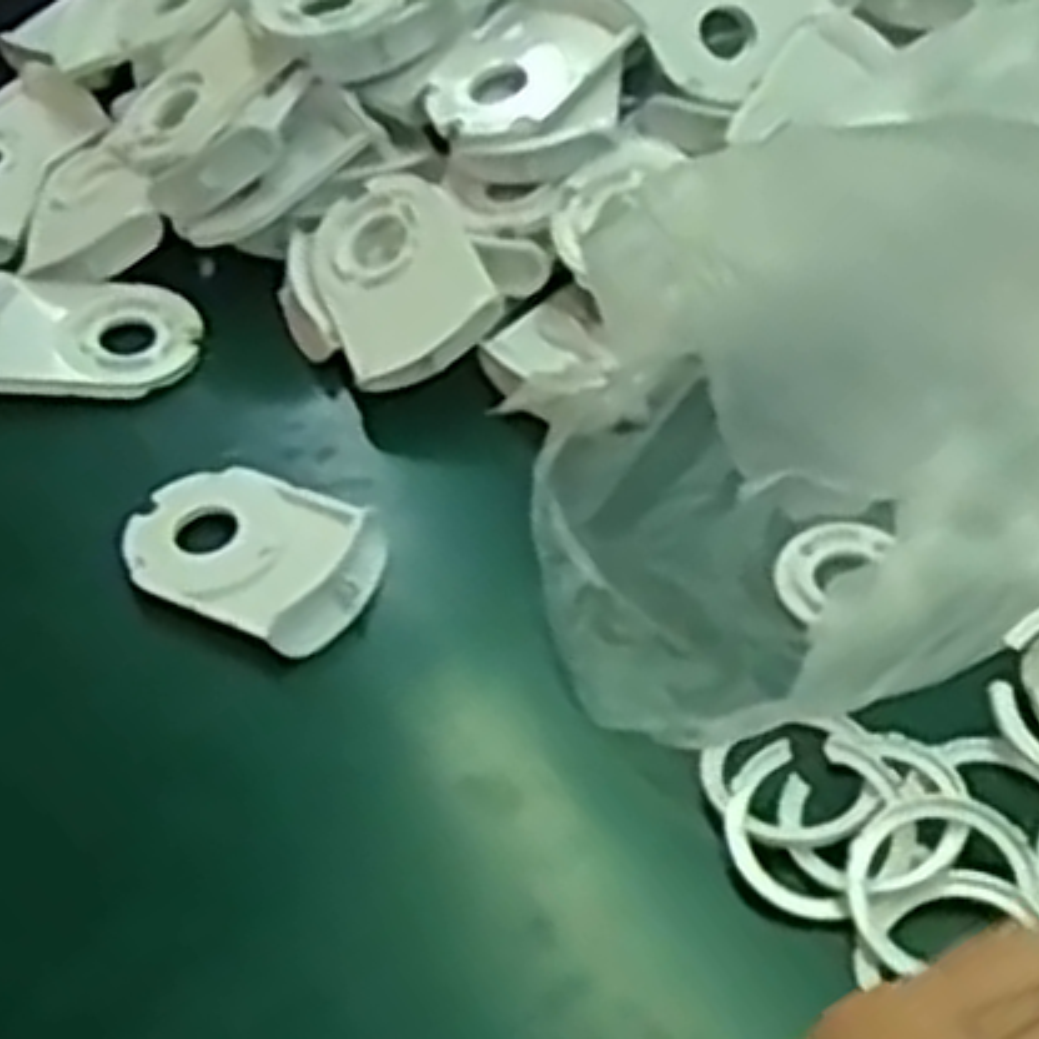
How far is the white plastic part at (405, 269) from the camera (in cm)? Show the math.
Endpoints: (357, 195), (444, 369)
True span ≈ 6.9 cm
Span in the image = √((444 − 357)² + (369 − 195)²) = 195 px
Focal length ≈ 1750 px
Distance = focal length × true span ÷ span in the image = 1750 × 6.9 ÷ 195 = 61.9 cm
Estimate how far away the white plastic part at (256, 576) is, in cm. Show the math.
Endpoints: (150, 496), (371, 598)
True span ≈ 7.8 cm
Span in the image = √((371 − 150)² + (598 − 496)²) = 243 px
Distance = focal length × true span ÷ span in the image = 1750 × 7.8 ÷ 243 = 56.2 cm
